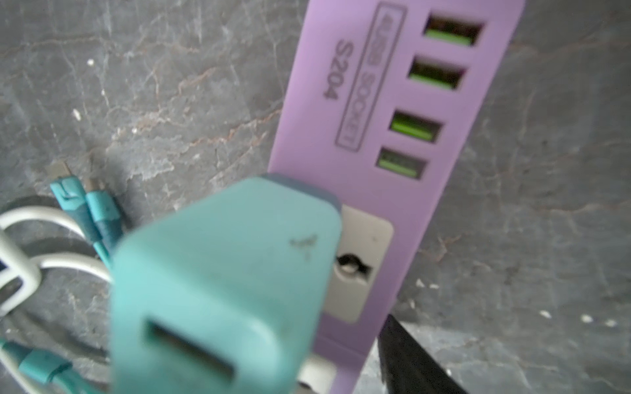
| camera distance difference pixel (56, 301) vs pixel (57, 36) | 1.4 inches |
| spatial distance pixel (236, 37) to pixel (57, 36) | 3.8 inches |
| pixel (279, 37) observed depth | 3.5 inches |
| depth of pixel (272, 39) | 3.6 inches |
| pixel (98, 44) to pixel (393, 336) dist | 6.9 inches |
